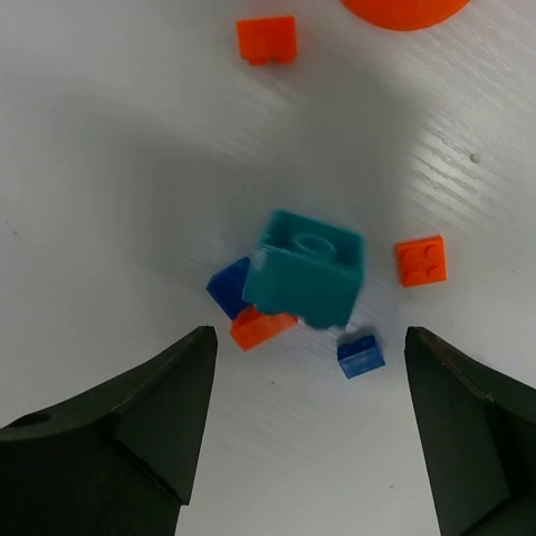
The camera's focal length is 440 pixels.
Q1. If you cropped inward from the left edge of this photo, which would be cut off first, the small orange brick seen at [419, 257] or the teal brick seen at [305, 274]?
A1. the teal brick

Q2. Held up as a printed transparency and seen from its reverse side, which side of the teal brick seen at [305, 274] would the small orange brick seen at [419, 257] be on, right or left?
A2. left

